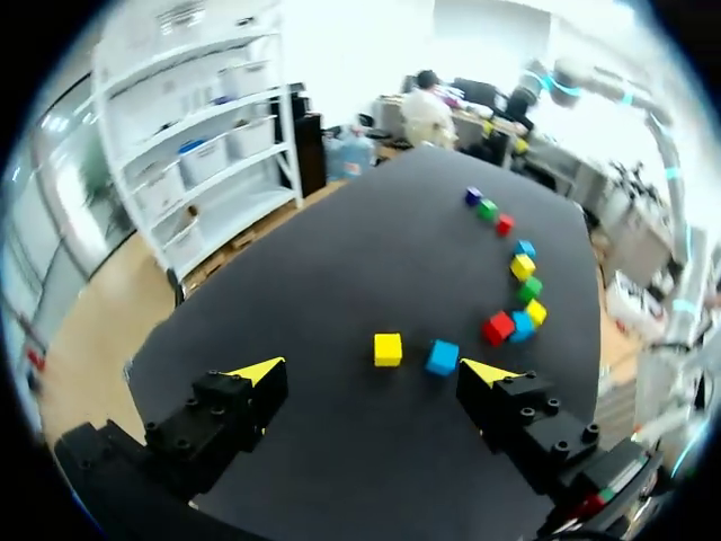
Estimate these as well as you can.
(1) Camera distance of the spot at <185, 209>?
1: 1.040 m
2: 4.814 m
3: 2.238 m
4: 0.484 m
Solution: 1
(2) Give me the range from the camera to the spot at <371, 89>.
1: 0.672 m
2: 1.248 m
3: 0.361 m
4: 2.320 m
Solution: 4
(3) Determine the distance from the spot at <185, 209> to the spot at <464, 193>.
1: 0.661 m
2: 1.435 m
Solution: 2
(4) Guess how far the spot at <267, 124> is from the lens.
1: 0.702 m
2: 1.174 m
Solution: 2
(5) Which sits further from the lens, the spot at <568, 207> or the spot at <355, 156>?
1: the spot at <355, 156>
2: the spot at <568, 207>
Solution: 1
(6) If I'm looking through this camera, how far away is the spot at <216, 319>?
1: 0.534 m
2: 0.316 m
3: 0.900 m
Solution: 2
